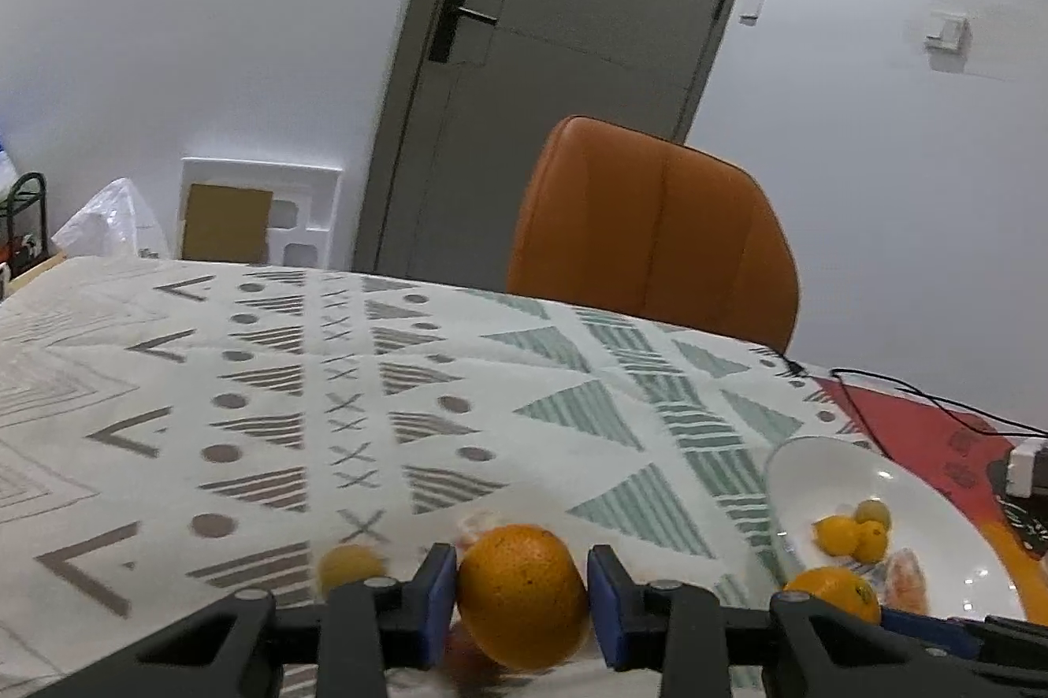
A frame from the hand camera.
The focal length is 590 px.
Operator: For grasp planning: is the width of the orange located at (520, 588) less than 5.6 centimeters? (Y/N)
Robot: Y
Operator: Horizontal position check: is the orange located at (520, 588) right or left of the plate located at (817, 477) in the image?
Robot: left
Operator: hey, quick one: if someone slid the plate located at (817, 477) over to the orange located at (520, 588), would it be getting closer to the camera or farther from it?
Robot: closer
